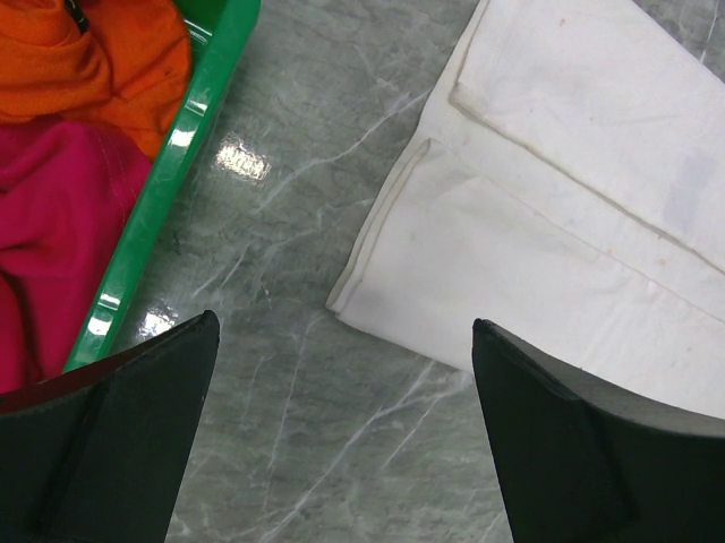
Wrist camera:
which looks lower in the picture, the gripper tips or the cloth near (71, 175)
the gripper tips
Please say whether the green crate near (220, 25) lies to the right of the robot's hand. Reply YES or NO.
NO
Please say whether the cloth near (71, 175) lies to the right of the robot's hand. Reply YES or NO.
NO
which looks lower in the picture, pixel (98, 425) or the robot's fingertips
pixel (98, 425)
